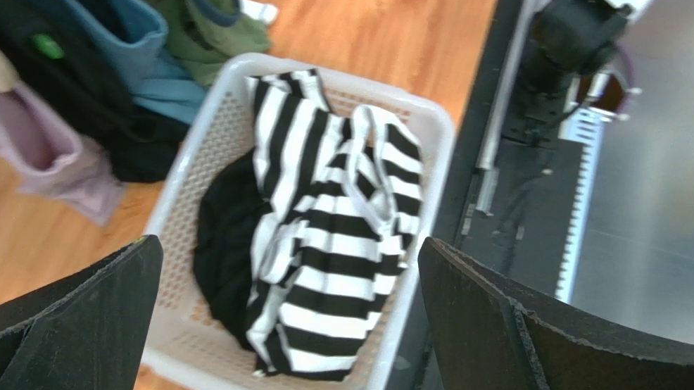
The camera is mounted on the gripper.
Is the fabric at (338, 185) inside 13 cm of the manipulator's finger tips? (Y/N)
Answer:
N
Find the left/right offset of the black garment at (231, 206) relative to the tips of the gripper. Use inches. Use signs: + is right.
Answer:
-2.8
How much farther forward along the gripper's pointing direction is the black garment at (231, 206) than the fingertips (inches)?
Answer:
9.5
